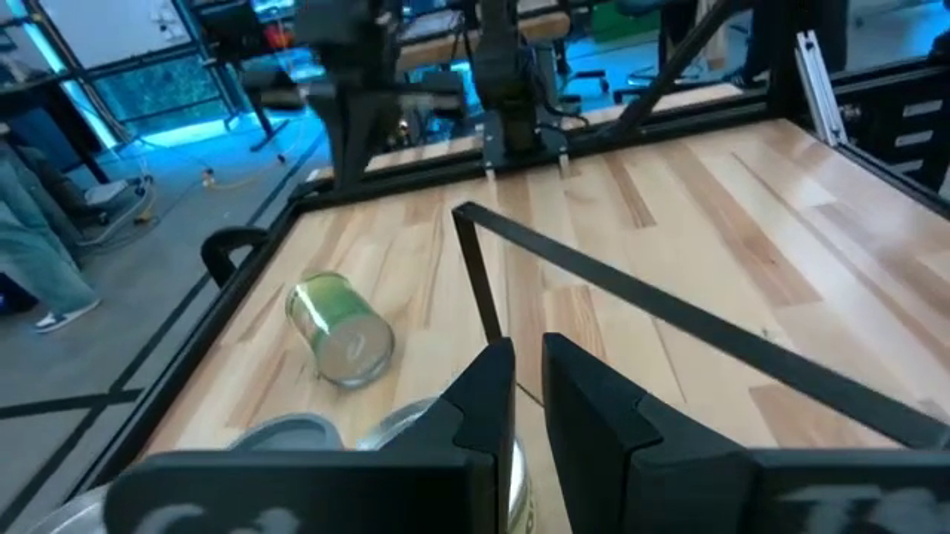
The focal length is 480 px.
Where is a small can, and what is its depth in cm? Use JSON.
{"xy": [345, 331], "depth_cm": 40.8}
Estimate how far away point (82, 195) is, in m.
3.529
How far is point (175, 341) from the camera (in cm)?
213.4
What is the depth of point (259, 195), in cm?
341.8
